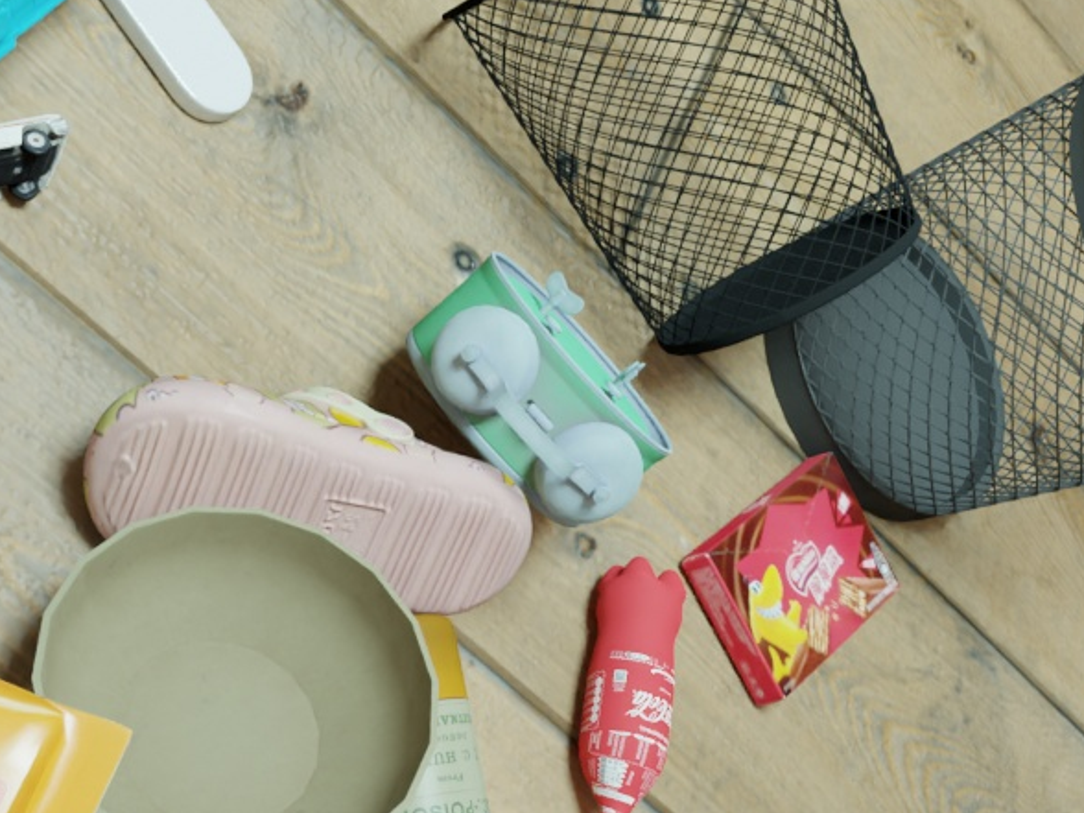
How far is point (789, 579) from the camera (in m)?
0.91
